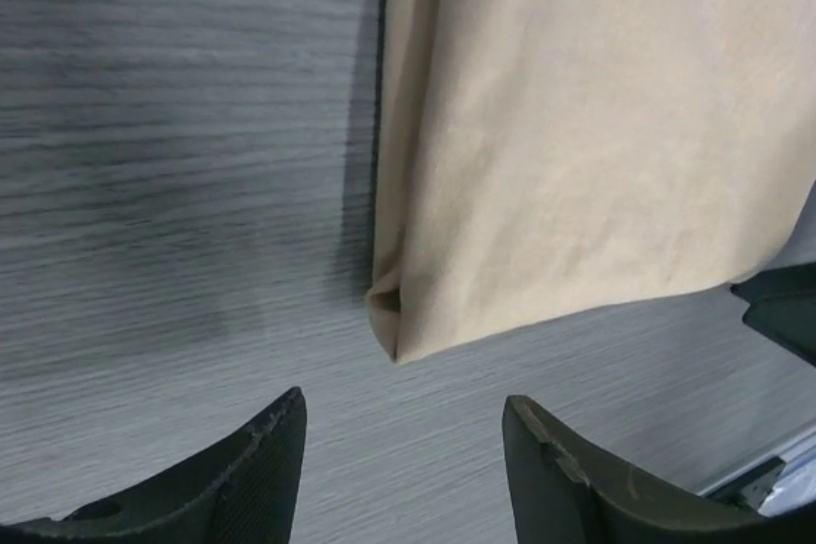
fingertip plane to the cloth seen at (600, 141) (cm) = 8.0
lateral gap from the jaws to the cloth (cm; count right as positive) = 6.1
